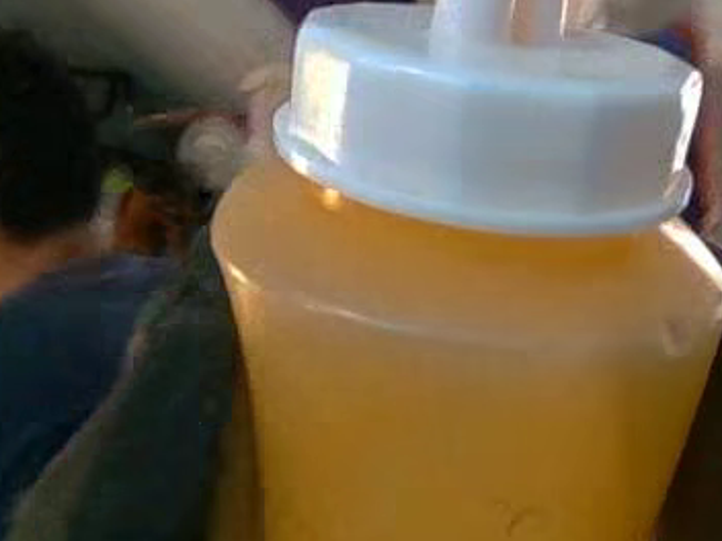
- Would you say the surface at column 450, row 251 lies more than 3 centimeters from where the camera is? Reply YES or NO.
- YES
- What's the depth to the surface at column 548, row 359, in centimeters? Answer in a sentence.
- Measured from the camera, the surface at column 548, row 359 is 5.9 centimeters away.
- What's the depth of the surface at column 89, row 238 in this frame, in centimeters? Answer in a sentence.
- The z-distance from the camera to the surface at column 89, row 238 is 80.1 centimeters.
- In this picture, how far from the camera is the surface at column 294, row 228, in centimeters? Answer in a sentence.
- The surface at column 294, row 228 is at a depth of 6.6 centimeters.
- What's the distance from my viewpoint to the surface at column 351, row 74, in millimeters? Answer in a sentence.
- The camera sees the surface at column 351, row 74 at a depth of 61 millimeters.
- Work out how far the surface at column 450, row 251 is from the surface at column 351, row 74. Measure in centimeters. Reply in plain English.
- Straight-line distance, the surface at column 450, row 251 to the surface at column 351, row 74: 1.5 centimeters.
